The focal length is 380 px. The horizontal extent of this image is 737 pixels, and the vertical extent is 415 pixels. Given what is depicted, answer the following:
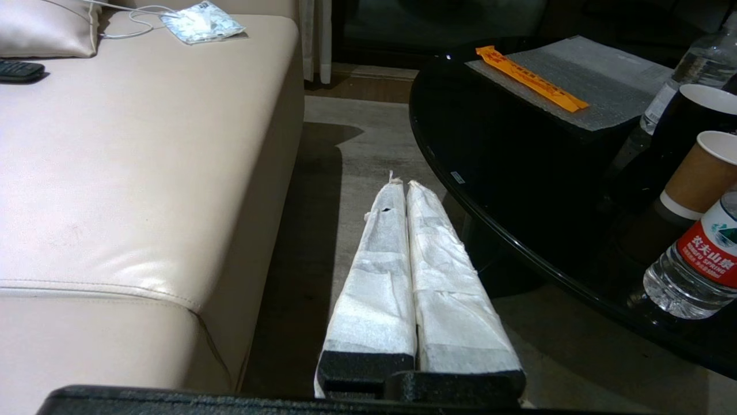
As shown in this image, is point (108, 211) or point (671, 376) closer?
point (108, 211)

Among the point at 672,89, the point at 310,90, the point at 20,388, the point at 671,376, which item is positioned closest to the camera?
the point at 20,388

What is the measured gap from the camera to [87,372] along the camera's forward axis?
309 mm

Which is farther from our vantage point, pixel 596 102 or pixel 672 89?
pixel 596 102

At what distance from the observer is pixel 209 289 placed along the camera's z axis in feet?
1.299

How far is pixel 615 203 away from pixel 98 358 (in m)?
0.628

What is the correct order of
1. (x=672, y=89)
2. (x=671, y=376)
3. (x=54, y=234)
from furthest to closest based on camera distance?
(x=671, y=376)
(x=672, y=89)
(x=54, y=234)

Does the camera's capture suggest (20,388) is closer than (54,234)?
Yes

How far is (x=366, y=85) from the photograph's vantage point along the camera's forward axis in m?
1.675

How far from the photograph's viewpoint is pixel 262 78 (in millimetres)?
681

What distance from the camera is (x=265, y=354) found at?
0.770m

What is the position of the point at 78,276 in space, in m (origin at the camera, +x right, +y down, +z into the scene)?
(-0.291, 0.062, 0.371)

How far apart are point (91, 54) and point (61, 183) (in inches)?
14.08

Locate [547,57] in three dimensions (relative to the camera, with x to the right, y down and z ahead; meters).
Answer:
(0.432, -0.376, 0.888)

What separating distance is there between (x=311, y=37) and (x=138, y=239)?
128.3 cm

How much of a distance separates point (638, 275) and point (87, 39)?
945 millimetres

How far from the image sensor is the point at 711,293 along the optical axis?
34.8 cm

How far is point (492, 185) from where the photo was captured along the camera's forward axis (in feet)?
1.709

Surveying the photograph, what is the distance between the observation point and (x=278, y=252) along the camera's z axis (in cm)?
96.5

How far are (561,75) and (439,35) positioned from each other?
3.426 feet

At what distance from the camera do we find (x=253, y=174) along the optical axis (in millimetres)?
532

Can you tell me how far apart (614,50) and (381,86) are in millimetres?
923

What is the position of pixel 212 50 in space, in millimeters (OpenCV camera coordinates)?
(-306, -322, 728)
